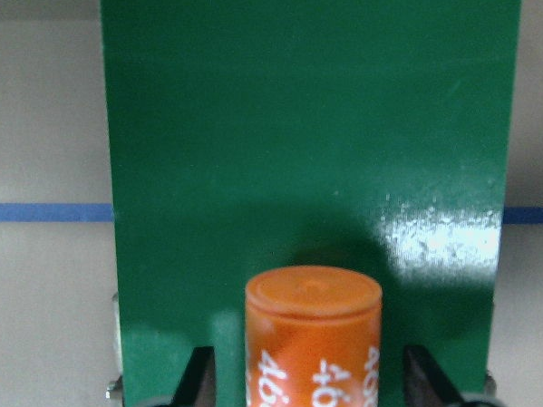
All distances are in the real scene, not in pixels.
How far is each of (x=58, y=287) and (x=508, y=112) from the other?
0.771 ft

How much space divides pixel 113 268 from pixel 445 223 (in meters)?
0.173

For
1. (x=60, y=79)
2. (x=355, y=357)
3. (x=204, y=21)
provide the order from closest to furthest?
(x=355, y=357) → (x=204, y=21) → (x=60, y=79)

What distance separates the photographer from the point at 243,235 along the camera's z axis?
16.0 cm

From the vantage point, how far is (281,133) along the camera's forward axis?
0.508ft

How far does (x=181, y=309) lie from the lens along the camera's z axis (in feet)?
0.535

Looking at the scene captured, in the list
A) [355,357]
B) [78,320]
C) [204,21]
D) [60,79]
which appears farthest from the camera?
[78,320]

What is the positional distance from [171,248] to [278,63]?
0.079m

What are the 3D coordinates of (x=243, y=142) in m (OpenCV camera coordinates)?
(-0.010, -0.022, 0.154)

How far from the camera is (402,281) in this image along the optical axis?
0.164 m

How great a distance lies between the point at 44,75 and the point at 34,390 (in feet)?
0.578

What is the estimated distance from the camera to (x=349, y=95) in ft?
0.505

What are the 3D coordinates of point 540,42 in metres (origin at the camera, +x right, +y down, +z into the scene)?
(0.146, -0.087, 0.225)

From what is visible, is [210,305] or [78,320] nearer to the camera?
[210,305]

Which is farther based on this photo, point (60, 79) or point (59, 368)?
point (59, 368)

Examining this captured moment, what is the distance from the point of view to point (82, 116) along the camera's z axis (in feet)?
0.723

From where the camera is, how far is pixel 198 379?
12.7 cm

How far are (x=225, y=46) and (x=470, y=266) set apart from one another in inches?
4.93

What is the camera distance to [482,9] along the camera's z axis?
0.495 ft

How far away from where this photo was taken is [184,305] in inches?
6.42

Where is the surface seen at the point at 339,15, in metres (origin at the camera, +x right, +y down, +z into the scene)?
(0.024, -0.067, 0.150)

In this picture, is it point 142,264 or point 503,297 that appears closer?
point 142,264

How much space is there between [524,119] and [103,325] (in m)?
0.263
